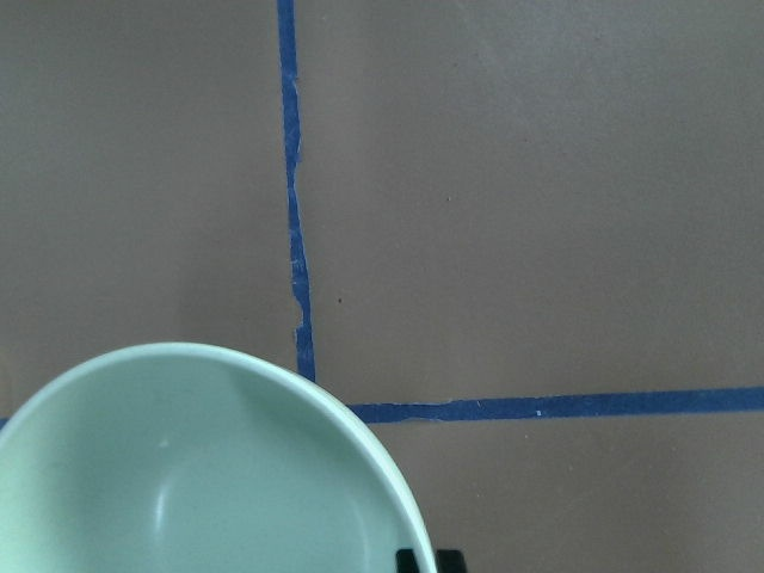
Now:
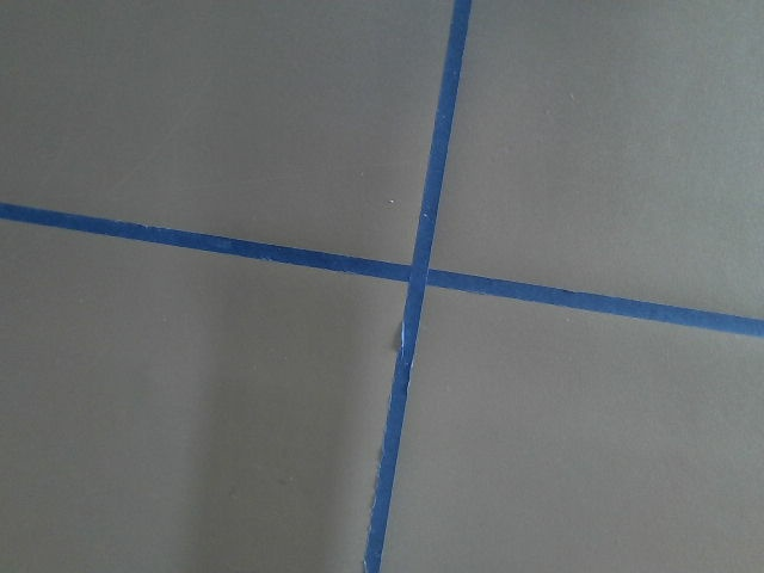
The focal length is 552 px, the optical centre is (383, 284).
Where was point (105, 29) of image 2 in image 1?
[685, 122]
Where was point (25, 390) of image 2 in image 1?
out of view
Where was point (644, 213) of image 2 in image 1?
out of view
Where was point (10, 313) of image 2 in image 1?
[641, 550]
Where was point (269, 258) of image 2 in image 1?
out of view
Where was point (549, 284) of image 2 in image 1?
out of view
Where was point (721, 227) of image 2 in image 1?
out of view
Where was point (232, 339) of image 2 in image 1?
out of view
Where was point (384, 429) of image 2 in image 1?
out of view
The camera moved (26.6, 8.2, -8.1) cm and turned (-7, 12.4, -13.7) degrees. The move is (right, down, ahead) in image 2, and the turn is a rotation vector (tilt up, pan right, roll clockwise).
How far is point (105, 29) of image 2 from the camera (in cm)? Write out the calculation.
Match in image 1: (685, 122)
Lens distortion: small
Without the rotation = (685, 122) rotated by (7, -12.4, 13.7) degrees = (587, 125)
Parallax in x = 587 − 105 = 482 px
Pixels from centre = 587 − 383 = 204 px
Depth = (focal length × move right − pixels from centre × move ahead) ÷ parallax = (552 × 26.6 − 204 × (-8.1)) ÷ 482 = (14683.2 − (-1652.4)) ÷ 482 = 16335.6 ÷ 482 = 33.9 cm
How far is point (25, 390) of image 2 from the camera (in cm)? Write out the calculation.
Match in image 1: out of view, so can't triangulate
Depth ≈ 34.8 cm
